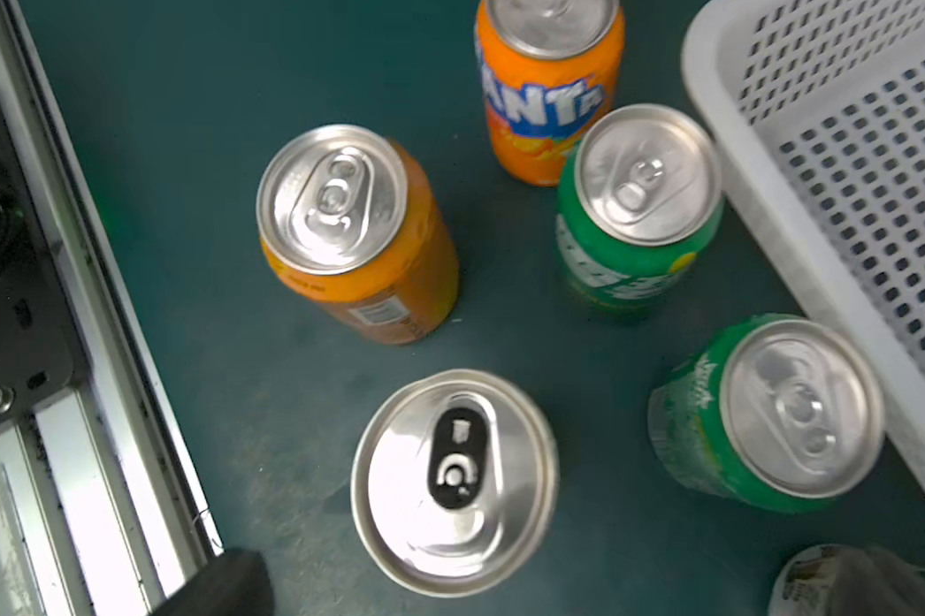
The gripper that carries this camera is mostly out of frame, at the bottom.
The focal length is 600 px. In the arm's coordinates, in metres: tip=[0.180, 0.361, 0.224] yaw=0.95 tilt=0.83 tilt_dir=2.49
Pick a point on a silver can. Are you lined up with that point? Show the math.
Silver can: at (456, 478)
Spot straight below the gripper: (534, 551)
Gap right in the image ≈ -0.021 m
Gap up in the image ≈ 0.017 m
Image right, in the arm's axes = (cos(yaw), sin(yaw)) = (cos(0.95), sin(0.95)) = (0.582, 0.813)
Image up, in the arm's axes = (-sin(yaw), cos(yaw)) = (-0.813, 0.582)
Move = gap right · image right + gap up · image up = -0.021 · (0.582, 0.813) + 0.017 · (-0.813, 0.582) = (-0.026, -0.007) m
New position = tip + move = (0.180, 0.361) + (-0.026, -0.007) = (0.154, 0.354) m
Distance to move = √((-0.026)² + (-0.007)²) = 0.027 m
Lined up (within 0.02 m)? 0.027 ≥ 0.02, so no
